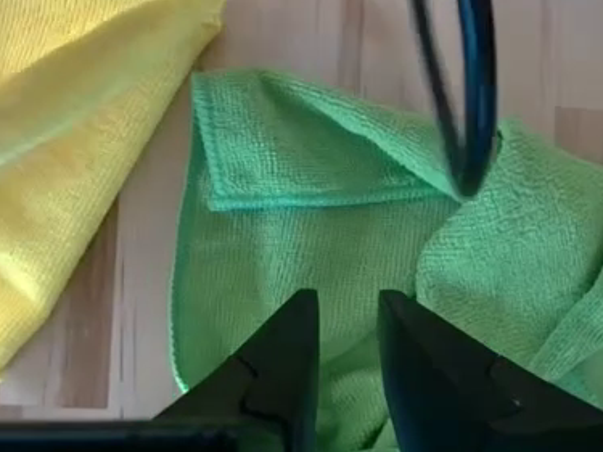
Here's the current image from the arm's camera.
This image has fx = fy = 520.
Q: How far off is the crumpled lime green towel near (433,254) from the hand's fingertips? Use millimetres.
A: 99
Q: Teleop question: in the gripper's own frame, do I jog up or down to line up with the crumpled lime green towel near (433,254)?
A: down
